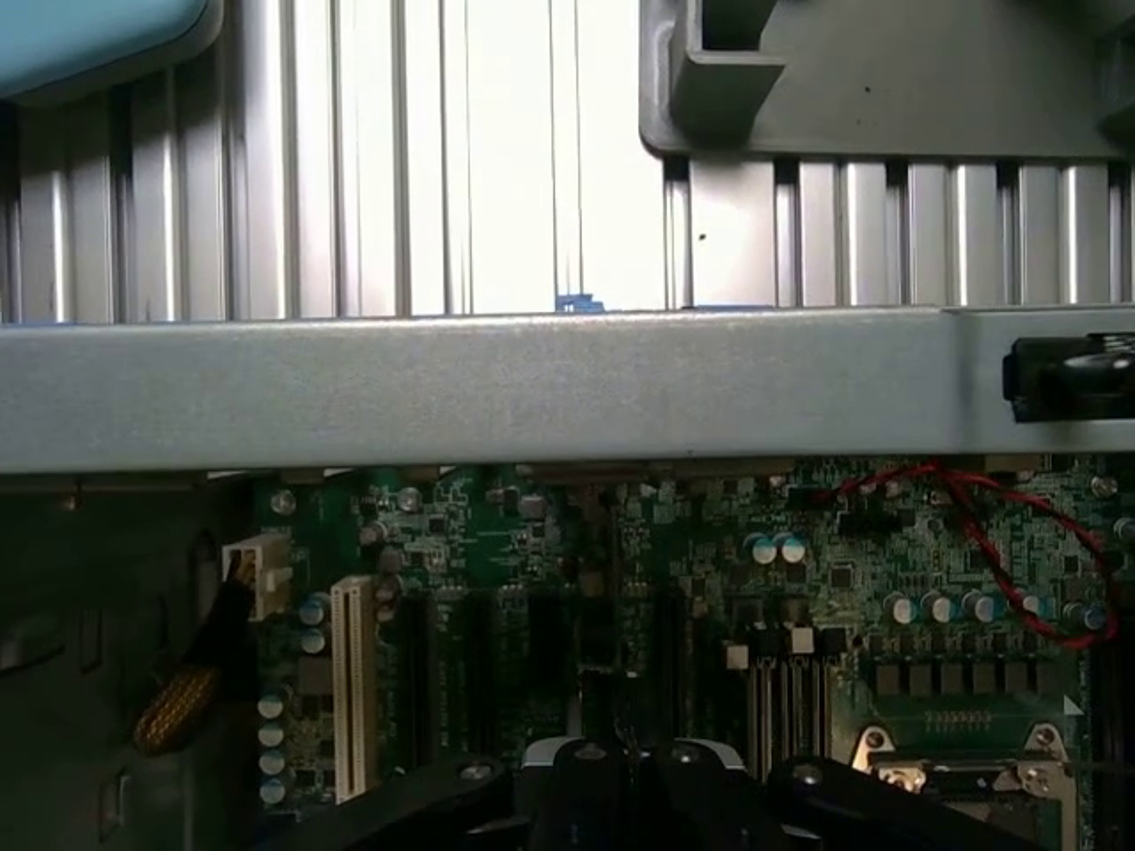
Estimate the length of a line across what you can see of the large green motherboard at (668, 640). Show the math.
Physical span ≈ 27.3 cm
Edge pixels: (259, 623), (1085, 659)
Span in pixels = √((1085 - 259)² + (659 - 623)²) = 827 px
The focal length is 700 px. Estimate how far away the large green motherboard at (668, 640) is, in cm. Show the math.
Distance from the camera = focal length × physical span / span in pixels = 700 × 27.3 / 827 = 23.1 cm
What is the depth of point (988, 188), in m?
0.248
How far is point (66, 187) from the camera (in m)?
0.247
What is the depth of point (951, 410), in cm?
7.8
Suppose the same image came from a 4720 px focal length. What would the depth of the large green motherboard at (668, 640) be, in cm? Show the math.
Distance from the camera = focal length × physical span / span in pixels = 4720 × 27.3 / 827 = 155.8 cm
